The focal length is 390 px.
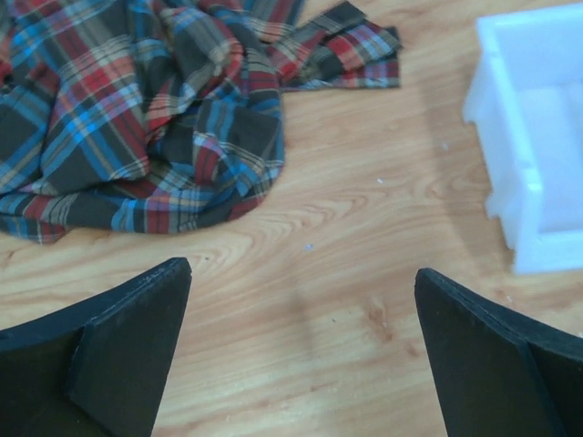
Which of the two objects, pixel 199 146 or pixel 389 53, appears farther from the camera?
pixel 389 53

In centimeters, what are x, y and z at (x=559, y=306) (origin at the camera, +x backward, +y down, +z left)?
(-27.3, 6.3, -19.3)

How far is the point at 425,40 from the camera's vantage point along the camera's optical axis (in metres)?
0.383

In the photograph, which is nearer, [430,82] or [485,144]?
[485,144]

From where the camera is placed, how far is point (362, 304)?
29.8cm

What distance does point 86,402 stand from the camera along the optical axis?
8.2cm

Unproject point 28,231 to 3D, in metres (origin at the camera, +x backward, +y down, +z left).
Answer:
(-0.355, 0.012, 0.235)

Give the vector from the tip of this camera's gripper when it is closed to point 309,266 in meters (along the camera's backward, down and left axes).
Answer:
(-0.168, 0.018, -0.011)

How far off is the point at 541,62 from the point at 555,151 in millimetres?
73

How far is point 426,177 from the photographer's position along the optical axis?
32.8 cm

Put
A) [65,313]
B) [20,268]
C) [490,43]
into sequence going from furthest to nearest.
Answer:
[20,268] > [490,43] > [65,313]

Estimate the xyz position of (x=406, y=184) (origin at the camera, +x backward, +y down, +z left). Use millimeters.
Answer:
(-329, -29, -97)

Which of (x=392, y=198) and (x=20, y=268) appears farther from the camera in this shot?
(x=20, y=268)

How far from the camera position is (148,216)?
32.6 cm

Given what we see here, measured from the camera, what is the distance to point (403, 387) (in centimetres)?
27.2

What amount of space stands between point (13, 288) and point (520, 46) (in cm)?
47.1

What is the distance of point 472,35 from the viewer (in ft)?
1.232

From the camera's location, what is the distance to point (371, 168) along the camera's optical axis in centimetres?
34.0

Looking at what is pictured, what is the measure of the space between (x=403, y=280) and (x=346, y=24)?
25.9cm

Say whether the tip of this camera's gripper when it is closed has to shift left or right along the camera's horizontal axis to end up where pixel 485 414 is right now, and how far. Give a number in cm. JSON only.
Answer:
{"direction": "right", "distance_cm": 4.1}

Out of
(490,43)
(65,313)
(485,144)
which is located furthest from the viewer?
(485,144)

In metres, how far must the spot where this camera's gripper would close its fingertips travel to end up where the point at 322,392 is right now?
0.168

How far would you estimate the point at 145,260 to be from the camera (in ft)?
1.126

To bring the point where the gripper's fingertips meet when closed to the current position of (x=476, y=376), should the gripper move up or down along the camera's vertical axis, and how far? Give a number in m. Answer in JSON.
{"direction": "down", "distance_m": 0.018}

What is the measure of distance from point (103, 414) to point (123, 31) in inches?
14.68

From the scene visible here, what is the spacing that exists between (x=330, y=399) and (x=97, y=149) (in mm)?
273

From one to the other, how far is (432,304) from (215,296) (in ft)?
0.737
